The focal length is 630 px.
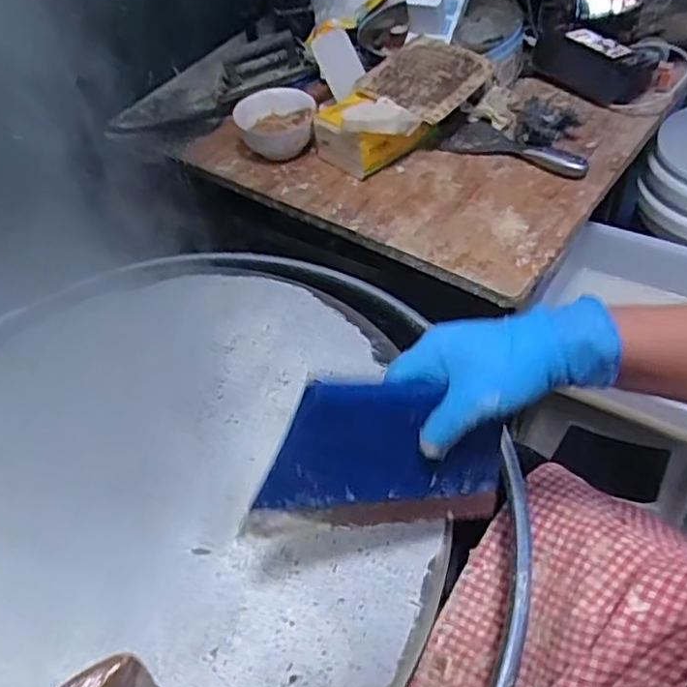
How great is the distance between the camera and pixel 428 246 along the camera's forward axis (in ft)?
2.601

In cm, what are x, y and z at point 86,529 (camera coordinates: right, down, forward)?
(-22.7, 16.5, 56.1)

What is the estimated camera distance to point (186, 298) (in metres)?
0.720

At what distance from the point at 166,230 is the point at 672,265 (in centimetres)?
86.8

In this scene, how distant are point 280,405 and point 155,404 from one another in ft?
0.406

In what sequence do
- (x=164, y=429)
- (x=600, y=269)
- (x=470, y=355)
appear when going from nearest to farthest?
1. (x=470, y=355)
2. (x=164, y=429)
3. (x=600, y=269)

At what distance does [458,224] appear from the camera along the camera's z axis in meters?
0.811

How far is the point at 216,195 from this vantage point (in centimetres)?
110.5

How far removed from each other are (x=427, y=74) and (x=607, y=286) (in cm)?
44.1

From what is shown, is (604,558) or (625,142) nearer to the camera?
(604,558)

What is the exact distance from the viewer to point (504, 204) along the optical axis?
830mm

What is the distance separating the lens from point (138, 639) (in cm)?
49.5

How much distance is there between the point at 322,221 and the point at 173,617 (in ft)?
1.719

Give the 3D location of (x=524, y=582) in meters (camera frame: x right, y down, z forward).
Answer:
(0.152, 0.200, 0.523)

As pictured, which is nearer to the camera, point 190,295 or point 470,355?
point 470,355

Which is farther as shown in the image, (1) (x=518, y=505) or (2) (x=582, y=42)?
(2) (x=582, y=42)

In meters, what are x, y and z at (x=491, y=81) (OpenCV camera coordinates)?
(0.223, -0.395, 0.958)

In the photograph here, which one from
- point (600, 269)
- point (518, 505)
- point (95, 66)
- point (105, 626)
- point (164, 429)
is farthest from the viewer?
point (95, 66)

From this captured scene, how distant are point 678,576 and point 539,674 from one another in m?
0.151

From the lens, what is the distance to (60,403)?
0.641 m

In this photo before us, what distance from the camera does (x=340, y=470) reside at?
1.380 feet

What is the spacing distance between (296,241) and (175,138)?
258mm

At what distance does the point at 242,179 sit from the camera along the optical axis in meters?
0.909
